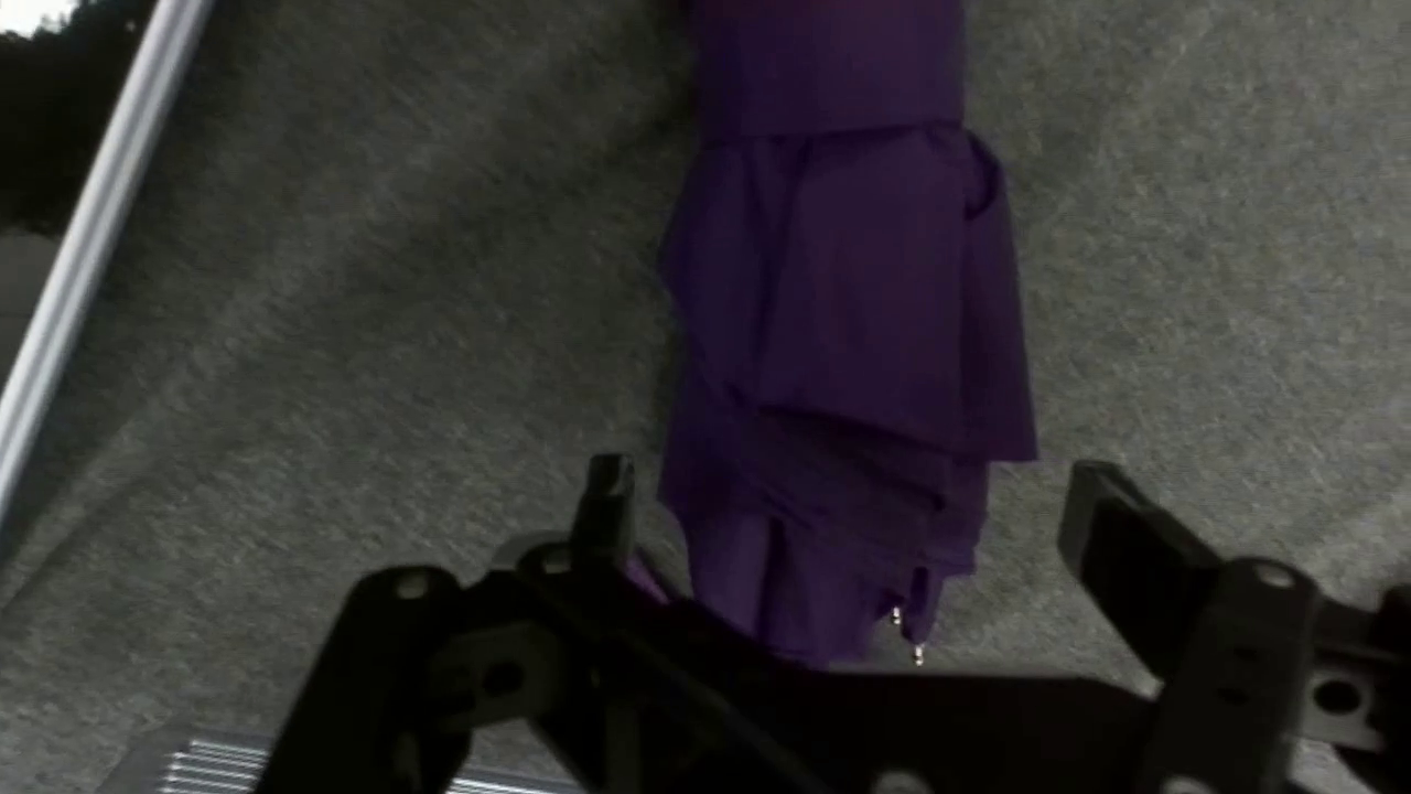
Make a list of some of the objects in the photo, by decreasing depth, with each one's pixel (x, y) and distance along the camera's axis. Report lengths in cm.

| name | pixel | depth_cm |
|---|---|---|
| silver metal rod | [157, 63] | 13.2 |
| purple folded umbrella | [838, 259] | 12.5 |

